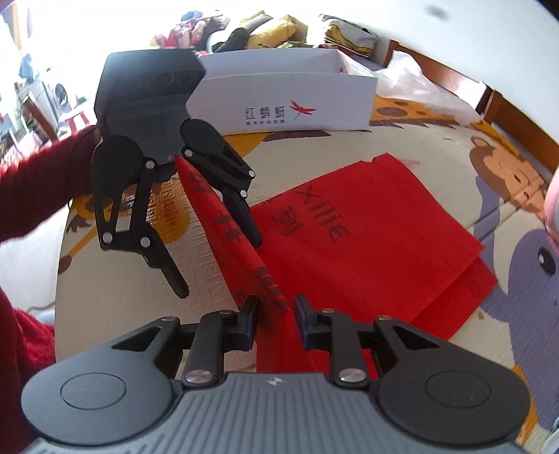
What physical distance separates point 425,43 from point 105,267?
100.0cm

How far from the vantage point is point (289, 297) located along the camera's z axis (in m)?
0.20

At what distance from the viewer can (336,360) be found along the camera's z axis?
6.4cm

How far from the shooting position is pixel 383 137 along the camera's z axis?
1.220 feet

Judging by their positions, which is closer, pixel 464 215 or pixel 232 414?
pixel 232 414

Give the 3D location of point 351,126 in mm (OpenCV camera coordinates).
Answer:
(122, -177, 374)

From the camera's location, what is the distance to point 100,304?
0.674 feet

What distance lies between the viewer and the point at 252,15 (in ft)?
4.60

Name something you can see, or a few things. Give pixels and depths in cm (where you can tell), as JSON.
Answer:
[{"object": "red shopping bag", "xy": [367, 227], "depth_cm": 24.6}, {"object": "clear plastic bag", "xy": [419, 91]}, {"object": "white shoe box", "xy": [287, 94], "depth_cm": 32.7}]

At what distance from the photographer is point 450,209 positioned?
0.905 ft

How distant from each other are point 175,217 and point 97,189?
123 millimetres

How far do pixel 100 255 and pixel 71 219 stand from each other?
107 millimetres

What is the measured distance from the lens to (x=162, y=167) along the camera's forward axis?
0.19 m

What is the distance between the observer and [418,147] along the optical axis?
0.36 metres

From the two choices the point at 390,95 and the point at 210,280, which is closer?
the point at 210,280

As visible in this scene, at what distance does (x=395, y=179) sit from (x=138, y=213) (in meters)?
0.28

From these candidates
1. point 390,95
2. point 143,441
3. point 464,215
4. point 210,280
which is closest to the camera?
point 143,441

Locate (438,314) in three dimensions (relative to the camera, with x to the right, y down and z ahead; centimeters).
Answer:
(14.5, 6.8, 19.0)
